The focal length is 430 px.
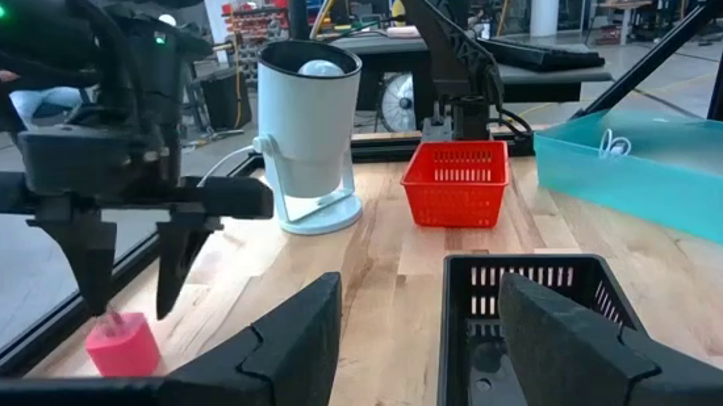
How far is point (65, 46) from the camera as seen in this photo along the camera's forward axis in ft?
0.879

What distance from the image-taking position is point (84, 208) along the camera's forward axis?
0.967 feet

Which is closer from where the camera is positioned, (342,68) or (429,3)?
(342,68)

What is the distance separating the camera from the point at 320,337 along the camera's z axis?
0.080 metres

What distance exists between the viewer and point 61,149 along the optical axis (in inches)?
9.28

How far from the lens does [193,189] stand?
0.290m

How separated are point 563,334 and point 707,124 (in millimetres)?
619

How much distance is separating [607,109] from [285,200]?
0.470 m

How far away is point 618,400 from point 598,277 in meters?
0.261

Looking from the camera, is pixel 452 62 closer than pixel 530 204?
No

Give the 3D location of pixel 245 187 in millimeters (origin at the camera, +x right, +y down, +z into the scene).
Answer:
(-77, -10, 291)

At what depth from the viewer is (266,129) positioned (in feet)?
1.496

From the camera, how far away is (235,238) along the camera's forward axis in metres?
0.507

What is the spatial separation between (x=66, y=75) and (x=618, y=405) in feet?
1.075

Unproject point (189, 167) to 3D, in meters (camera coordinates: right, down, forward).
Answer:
(-1.252, -0.258, 3.207)

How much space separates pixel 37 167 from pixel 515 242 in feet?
1.276

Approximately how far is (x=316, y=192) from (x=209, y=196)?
21.2 centimetres

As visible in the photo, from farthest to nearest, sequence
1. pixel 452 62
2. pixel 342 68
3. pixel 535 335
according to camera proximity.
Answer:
pixel 452 62 > pixel 342 68 > pixel 535 335

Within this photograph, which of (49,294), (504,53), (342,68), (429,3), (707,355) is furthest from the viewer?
(49,294)

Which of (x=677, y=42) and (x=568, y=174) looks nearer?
(x=568, y=174)

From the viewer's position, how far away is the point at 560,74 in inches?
37.54

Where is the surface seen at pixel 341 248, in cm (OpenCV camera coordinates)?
(-2.1, 4.9, 45.7)

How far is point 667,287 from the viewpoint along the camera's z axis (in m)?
0.337
